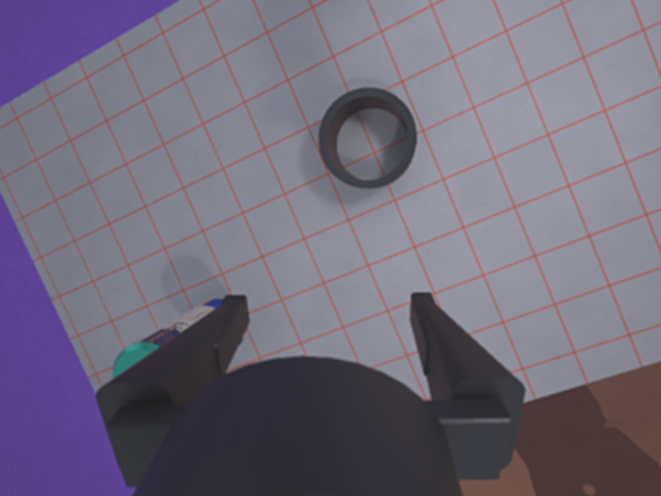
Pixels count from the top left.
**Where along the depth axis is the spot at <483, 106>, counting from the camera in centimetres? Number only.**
31.5

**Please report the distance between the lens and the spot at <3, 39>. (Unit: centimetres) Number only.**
145.5

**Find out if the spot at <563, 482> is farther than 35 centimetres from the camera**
Yes.

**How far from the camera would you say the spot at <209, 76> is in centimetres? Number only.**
37.2

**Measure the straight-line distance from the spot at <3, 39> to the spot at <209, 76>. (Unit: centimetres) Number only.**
176.8

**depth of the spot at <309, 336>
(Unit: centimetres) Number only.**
40.2

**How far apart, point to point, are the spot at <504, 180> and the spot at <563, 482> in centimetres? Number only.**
58.1

